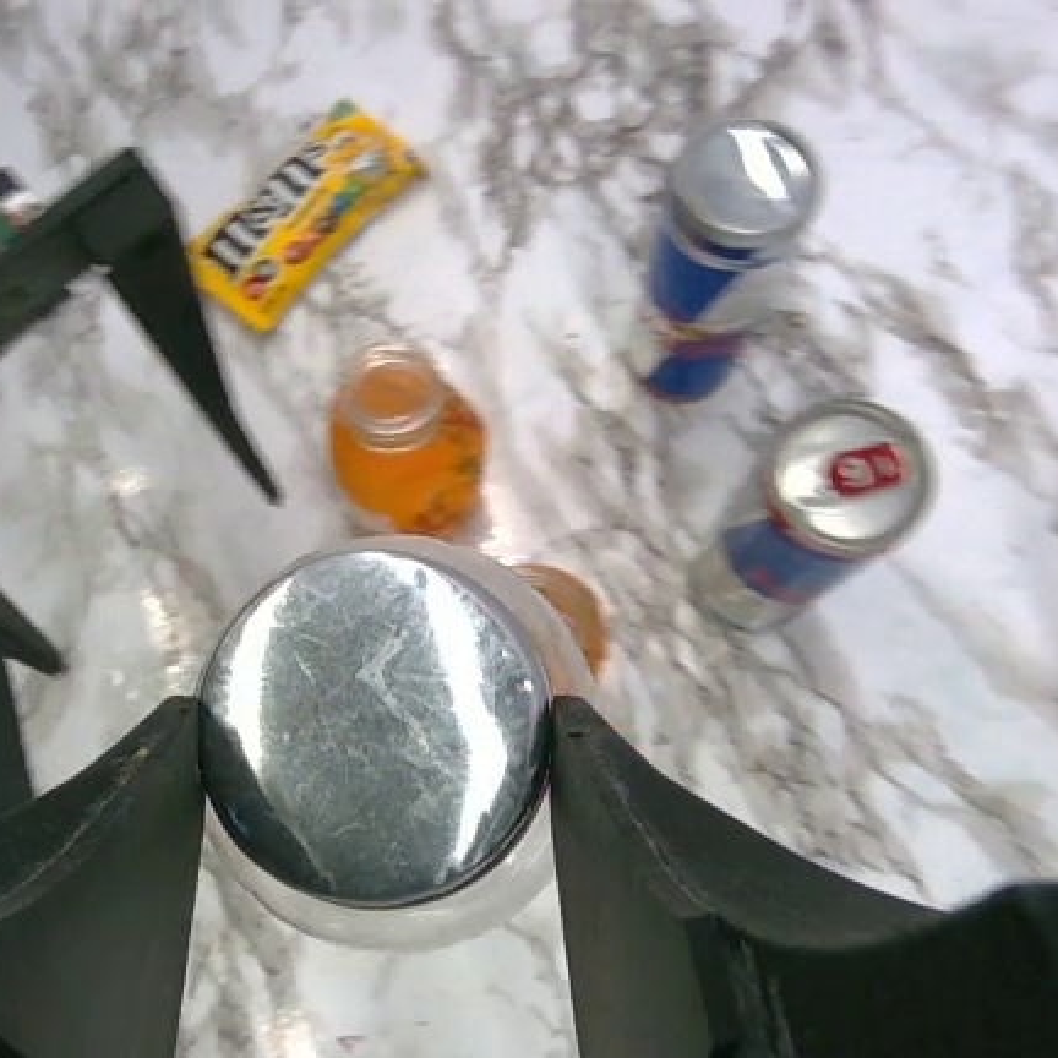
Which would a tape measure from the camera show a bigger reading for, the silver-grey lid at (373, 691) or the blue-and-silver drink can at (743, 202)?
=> the blue-and-silver drink can
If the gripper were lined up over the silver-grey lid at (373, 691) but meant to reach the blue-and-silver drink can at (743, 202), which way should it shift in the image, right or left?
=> right
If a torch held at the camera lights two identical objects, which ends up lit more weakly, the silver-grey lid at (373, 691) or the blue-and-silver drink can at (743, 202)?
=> the blue-and-silver drink can
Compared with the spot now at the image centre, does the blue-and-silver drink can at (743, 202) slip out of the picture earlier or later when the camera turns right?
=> later
